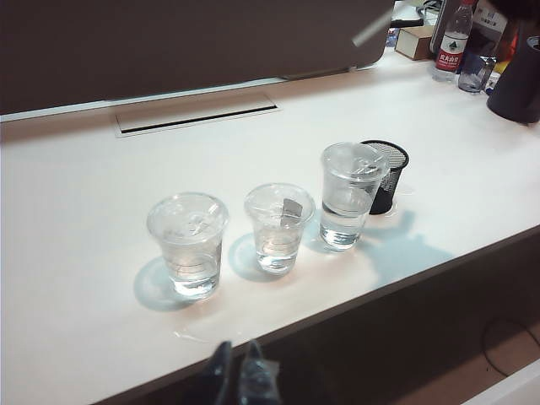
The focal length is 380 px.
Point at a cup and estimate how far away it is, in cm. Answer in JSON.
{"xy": [186, 223], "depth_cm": 45.7}
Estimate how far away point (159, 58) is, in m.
0.901
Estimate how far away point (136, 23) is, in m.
0.832
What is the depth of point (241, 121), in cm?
91.1
